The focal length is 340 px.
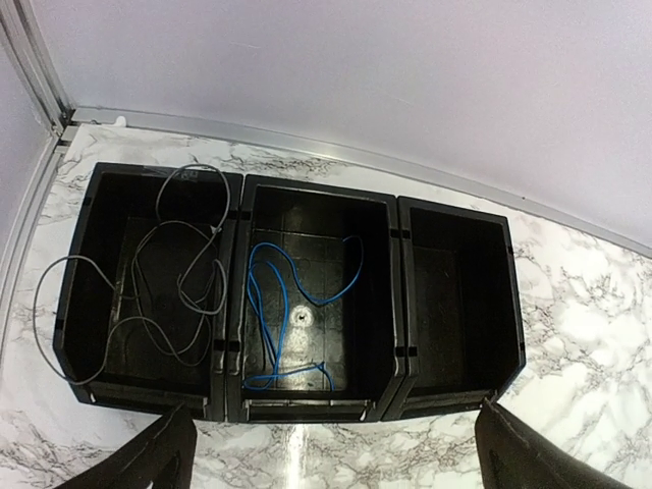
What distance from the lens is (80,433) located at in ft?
0.69

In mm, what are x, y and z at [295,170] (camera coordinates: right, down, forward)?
(-38, -84, 349)

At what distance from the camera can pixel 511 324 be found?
26.9 centimetres

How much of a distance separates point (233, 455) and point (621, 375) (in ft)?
1.85

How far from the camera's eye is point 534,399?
333mm

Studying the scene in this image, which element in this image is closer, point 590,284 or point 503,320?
point 503,320

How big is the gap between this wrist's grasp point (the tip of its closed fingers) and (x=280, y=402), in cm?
15.3

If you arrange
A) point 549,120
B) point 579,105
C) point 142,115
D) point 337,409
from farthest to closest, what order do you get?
point 142,115, point 549,120, point 579,105, point 337,409

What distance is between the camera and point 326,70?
0.29m

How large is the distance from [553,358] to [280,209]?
0.37 meters

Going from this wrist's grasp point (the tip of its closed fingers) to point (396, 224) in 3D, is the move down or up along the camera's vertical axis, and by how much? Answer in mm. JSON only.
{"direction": "up", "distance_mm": 74}

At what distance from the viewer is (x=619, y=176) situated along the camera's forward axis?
36.5 cm

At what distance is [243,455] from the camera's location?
246 millimetres

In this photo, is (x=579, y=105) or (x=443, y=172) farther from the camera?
(x=443, y=172)

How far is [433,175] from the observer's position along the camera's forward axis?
400 millimetres

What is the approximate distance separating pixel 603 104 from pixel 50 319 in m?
0.59

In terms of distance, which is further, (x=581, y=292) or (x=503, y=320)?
(x=581, y=292)

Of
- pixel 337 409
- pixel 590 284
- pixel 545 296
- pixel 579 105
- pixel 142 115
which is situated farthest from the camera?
pixel 590 284

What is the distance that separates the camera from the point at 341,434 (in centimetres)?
27.3

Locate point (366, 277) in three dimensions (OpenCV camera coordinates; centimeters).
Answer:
(2.9, 2.2, 29.1)

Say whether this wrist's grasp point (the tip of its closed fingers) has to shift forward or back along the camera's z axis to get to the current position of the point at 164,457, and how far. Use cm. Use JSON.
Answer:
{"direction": "back", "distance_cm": 2.0}

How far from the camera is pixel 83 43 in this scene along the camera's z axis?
0.24m

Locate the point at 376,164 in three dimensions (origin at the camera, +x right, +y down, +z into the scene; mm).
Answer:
(50, -98, 380)

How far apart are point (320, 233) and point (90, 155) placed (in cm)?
26.2

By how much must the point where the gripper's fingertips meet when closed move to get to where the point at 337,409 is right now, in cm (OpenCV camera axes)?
(0.3, 6.5, 14.8)

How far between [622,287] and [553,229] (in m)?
0.21

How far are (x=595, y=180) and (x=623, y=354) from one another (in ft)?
0.94
